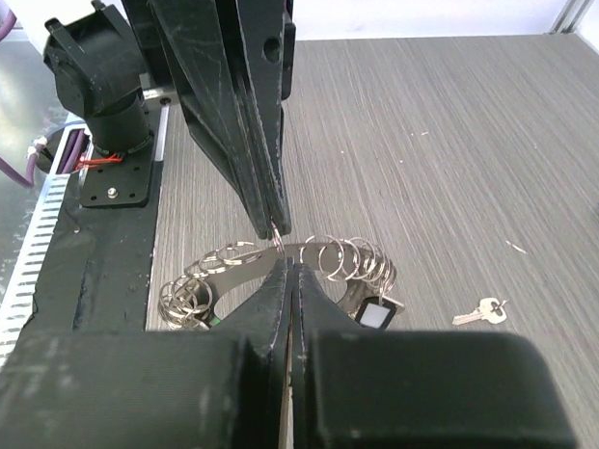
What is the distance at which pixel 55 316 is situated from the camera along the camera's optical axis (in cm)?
32.5

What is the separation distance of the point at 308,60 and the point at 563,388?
1.698 ft

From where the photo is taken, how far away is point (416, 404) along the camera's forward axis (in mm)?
31

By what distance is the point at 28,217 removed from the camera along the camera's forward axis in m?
0.386

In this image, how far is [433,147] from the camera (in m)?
0.475

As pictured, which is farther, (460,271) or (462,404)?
(460,271)

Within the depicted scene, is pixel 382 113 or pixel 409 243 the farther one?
pixel 382 113

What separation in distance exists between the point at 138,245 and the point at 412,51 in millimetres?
512

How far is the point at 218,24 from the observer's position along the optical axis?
136 millimetres

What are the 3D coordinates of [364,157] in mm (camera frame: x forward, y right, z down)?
(460, 78, -81)

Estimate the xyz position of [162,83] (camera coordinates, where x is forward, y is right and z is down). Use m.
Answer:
(0.191, -0.070, -0.072)

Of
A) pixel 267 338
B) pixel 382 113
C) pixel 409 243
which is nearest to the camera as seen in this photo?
pixel 267 338

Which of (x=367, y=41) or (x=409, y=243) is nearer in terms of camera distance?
(x=409, y=243)

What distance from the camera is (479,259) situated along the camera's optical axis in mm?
381

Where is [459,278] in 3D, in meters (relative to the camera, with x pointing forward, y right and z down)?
(0.367, 0.156, 0.053)

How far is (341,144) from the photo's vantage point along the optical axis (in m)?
0.473

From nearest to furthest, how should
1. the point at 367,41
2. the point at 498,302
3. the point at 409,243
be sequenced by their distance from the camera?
1. the point at 498,302
2. the point at 409,243
3. the point at 367,41

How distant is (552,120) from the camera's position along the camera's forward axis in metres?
0.517

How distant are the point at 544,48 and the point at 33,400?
80.3 cm

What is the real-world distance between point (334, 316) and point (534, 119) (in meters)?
0.557

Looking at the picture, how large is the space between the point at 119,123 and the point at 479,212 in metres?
0.403

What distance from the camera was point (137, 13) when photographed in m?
0.143

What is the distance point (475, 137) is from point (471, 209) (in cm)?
12.7
